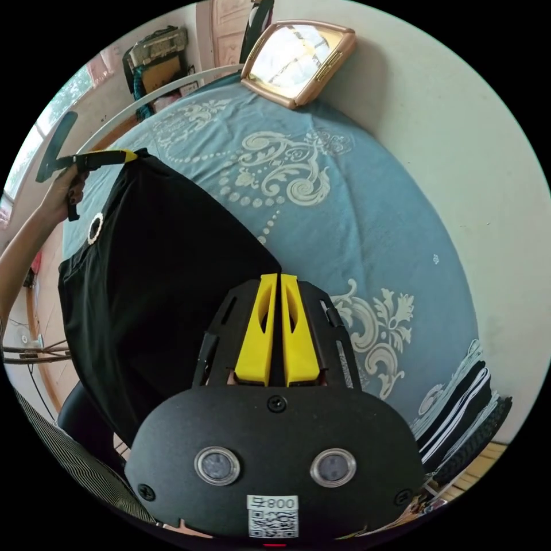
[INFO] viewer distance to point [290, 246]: 0.239 m
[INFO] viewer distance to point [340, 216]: 0.250 m
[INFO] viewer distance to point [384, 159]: 0.276 m
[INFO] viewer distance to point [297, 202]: 0.250 m
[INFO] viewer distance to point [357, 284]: 0.236 m
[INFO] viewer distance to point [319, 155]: 0.266 m
